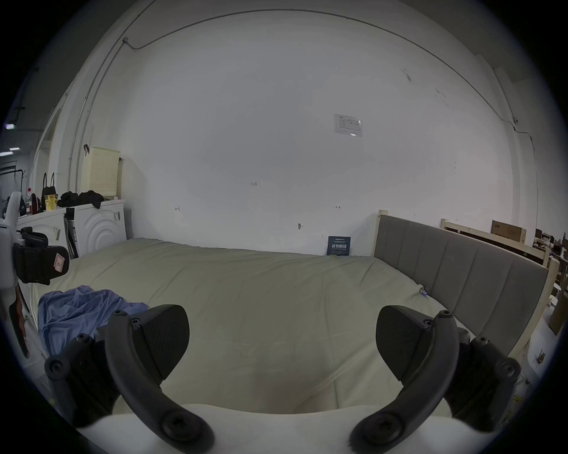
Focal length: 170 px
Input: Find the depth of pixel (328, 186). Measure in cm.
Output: The camera is 115.7 cm from pixel (328, 186).
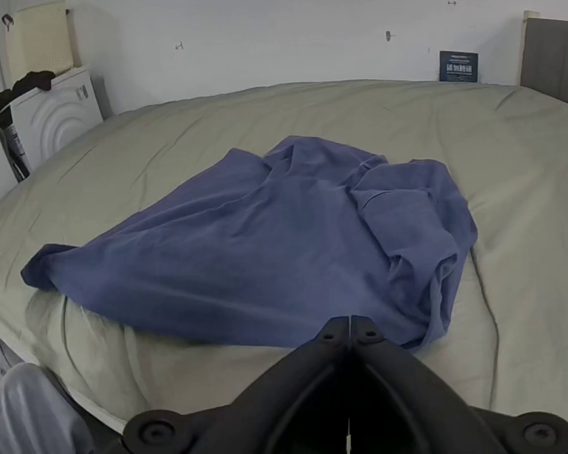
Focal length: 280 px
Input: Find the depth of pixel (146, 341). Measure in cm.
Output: The camera is 25.5 cm from pixel (146, 341).
